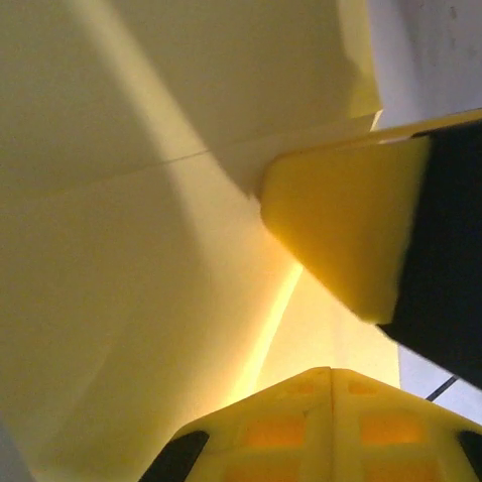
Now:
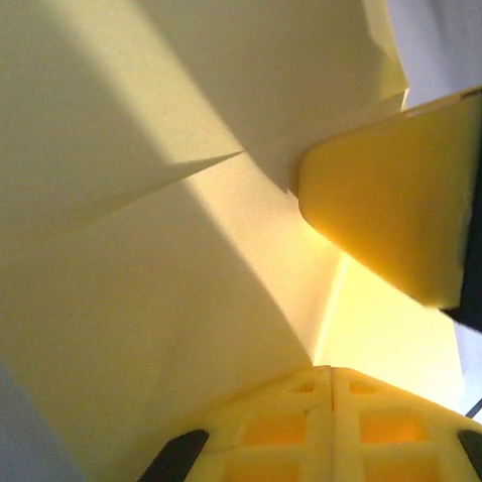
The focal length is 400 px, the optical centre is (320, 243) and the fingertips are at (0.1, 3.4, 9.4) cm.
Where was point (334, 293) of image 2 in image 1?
[286, 296]
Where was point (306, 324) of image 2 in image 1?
[255, 324]
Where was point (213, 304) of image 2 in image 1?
[166, 298]
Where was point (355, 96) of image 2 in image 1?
[327, 111]
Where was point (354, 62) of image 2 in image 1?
[329, 78]
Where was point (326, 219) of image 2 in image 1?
[284, 227]
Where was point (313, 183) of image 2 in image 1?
[275, 191]
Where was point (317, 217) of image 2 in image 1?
[276, 224]
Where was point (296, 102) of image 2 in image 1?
[268, 109]
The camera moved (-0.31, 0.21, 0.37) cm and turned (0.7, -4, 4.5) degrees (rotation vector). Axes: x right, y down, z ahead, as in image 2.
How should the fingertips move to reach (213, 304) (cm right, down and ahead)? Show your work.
In image 1: (166, 298)
Lens distortion: small
Corrected for the turn = (166, 298) rotated by (-0.7, 4, -4.5) degrees = (202, 312)
Disparity in x = 202 - 213 = -11 px
Pixels from centre = 202 - 320 = -118 px
Depth = (focal length × move right - pixels from centre × move ahead) / disparity = (400 × (-0.31) - (-118) × 0.37) / (-11) = (-124 - (-43.66)) / (-11) = -80.34 / (-11) = 7.3 cm
Right of the camera = (x - centre x) × depth / focal length = (213 - 320) × 7.3 / 400 = -2.0 cm
Down from the camera = (y - centre y) × depth / focal length = (304 - 243) × 7.3 / 400 = 1.1 cm
Offset = (right, down, depth) - fingertips = (-2.0, 1.1, 7.3) - (0.1, 3.4, 9.4) = (-2.1, -2.3, -2.1) cm
Between the fingers? no
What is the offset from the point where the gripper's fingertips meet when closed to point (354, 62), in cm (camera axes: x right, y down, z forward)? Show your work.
In image 1: (329, 78)
Lens distortion: too large to triangulate
Depth by eye ≈ 9.4 cm
Right of the camera = (x - centre x) × depth / focal length = (354 - 320) × 9.4 / 400 = 0.8 cm
Down from the camera = (y - centre y) × depth / focal length = (62 - 243) × 9.4 / 400 = -4.3 cm
Offset = (right, down, depth) - fingertips = (0.8, -4.3, 9.4) - (0.1, 3.4, 9.4) = (0.7, -7.7, 0.0) cm
Between the fingers? no
